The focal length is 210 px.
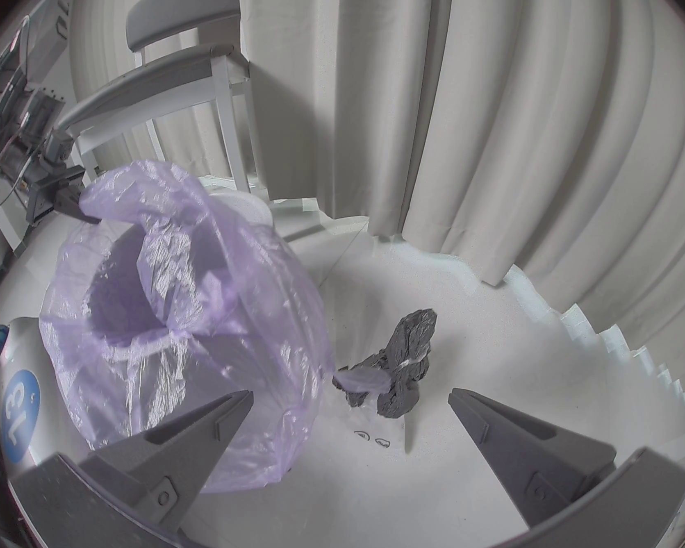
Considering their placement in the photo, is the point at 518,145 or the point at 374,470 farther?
the point at 518,145

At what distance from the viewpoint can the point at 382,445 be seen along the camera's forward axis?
0.783 feet

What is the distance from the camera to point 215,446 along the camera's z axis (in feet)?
0.18

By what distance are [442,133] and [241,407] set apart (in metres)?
0.44

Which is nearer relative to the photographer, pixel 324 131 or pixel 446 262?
pixel 324 131

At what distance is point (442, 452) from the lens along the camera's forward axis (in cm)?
23.2

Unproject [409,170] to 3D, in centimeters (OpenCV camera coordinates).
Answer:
(13.5, -21.1, 39.8)

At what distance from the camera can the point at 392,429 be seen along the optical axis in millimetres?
232

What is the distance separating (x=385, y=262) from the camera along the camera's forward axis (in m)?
0.50

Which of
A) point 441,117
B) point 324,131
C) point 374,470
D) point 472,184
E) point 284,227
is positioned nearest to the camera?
point 374,470

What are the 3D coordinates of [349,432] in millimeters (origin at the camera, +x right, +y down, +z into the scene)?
(8, 230, 261)

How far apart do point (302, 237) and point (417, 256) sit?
0.997ft

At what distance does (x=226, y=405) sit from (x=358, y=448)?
10.74 inches

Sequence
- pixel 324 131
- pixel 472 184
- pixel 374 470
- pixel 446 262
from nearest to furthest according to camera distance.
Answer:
pixel 374 470, pixel 472 184, pixel 324 131, pixel 446 262

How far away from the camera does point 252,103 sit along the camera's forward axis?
0.44 m

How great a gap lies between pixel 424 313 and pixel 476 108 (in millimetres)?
337

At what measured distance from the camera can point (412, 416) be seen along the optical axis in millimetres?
277

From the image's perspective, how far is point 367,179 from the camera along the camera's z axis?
0.50 metres

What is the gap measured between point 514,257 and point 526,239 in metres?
0.05

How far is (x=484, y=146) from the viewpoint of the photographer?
303 mm

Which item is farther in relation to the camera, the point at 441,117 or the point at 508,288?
the point at 508,288

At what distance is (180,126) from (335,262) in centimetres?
87.5

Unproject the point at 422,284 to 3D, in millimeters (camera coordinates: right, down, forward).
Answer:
(180, 23, 455)
